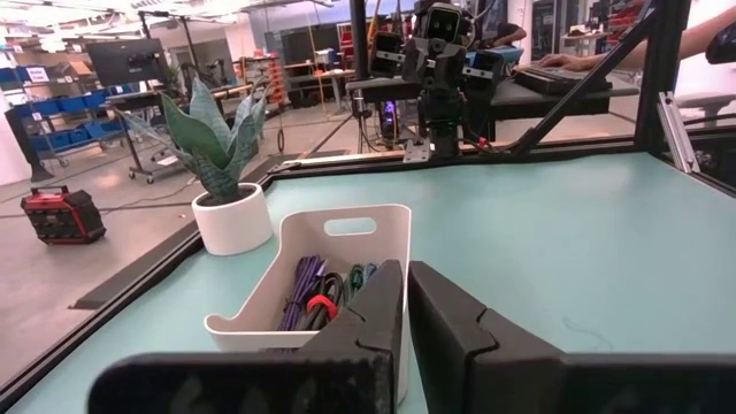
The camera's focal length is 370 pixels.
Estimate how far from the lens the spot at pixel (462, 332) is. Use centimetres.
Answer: around 6.5 centimetres
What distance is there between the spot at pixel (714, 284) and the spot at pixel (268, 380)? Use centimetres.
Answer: around 49.6 centimetres
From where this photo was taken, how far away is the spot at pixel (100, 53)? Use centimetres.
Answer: around 372.7 centimetres
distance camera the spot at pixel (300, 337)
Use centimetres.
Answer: around 25.0 centimetres
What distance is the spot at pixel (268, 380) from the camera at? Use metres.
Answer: around 0.035 metres
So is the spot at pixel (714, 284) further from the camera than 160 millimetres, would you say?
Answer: yes
